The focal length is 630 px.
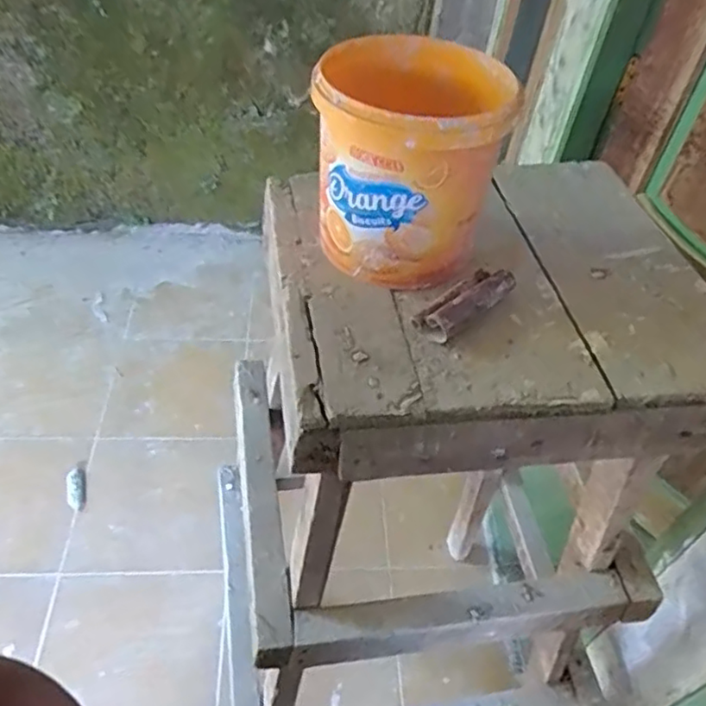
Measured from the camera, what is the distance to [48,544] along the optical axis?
4.817 ft

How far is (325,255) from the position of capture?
0.577 metres

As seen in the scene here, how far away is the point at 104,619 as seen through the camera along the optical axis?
1.416 m

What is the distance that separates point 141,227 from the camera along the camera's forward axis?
84.64 inches

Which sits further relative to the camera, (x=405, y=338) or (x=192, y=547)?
(x=192, y=547)

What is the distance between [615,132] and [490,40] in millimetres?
765

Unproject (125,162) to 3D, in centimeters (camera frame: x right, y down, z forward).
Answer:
(-75.1, -62.8, 208.2)

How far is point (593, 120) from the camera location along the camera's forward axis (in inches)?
50.32

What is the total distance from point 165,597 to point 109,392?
2.063ft

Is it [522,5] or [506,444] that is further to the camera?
[522,5]

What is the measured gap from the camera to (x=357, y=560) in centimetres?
163.4

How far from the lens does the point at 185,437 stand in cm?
174.8

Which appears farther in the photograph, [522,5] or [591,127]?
[522,5]

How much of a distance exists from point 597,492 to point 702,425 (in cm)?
19.7

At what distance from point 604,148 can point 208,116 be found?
1.311 meters

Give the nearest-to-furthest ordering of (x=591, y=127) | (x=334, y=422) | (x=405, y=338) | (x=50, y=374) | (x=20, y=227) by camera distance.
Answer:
(x=334, y=422) → (x=405, y=338) → (x=591, y=127) → (x=50, y=374) → (x=20, y=227)

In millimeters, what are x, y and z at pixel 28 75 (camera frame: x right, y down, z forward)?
(-844, -720, 1637)

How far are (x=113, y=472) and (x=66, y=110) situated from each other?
103.4 centimetres

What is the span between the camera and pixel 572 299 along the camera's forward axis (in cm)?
56.5

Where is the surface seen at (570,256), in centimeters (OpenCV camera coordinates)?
(20.9, -9.2, 60.5)

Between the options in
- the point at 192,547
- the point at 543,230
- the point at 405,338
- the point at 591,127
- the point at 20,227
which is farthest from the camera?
the point at 20,227

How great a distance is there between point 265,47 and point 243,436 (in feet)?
4.695

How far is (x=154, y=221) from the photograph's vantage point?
213.7 cm
